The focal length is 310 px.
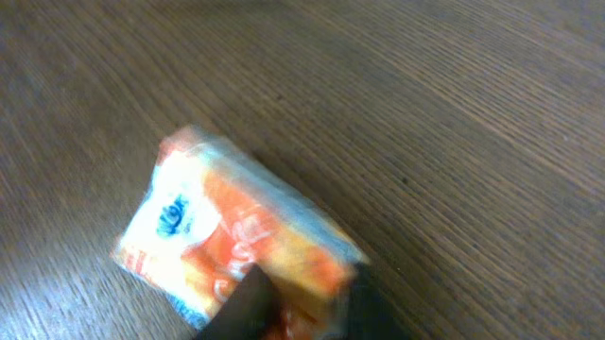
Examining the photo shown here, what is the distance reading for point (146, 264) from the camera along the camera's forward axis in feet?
0.328

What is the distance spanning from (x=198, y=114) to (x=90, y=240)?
7.0cm

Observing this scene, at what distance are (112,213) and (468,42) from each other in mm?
177

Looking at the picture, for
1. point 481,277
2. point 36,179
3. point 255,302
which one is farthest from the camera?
point 36,179

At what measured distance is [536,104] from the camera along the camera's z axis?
12.6cm

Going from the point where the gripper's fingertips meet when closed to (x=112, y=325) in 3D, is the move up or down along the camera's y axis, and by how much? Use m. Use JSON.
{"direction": "down", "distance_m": 0.022}

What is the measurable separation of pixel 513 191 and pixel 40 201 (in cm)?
19.7

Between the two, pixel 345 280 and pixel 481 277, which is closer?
pixel 345 280

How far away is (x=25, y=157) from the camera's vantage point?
0.147 m

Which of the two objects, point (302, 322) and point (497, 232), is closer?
point (302, 322)

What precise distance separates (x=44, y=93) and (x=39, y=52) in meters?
0.034

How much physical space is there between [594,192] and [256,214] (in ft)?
0.394

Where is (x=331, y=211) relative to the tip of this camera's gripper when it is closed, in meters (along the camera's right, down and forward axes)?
(0.012, -0.019, 0.023)

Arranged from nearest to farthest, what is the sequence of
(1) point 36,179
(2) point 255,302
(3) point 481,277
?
(2) point 255,302 < (3) point 481,277 < (1) point 36,179

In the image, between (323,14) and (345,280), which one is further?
(323,14)

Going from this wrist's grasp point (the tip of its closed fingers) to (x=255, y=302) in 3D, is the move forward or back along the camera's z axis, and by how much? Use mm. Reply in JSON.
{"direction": "back", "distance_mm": 23}

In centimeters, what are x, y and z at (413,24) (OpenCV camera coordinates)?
(5.6, -7.2, 15.1)

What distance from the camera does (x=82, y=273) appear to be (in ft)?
0.395

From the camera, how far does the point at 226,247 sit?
9.2cm

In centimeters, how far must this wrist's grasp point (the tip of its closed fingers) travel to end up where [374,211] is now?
4.0

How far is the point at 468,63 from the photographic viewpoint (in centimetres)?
13.8

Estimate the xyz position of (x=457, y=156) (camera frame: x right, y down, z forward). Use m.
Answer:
(0.062, -0.005, 0.121)

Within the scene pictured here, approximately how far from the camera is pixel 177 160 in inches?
4.10

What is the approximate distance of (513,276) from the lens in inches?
4.01

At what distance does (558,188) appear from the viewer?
0.365 ft

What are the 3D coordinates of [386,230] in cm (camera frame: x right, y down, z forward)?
(3.2, 2.3, 11.3)

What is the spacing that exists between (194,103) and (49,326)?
106mm
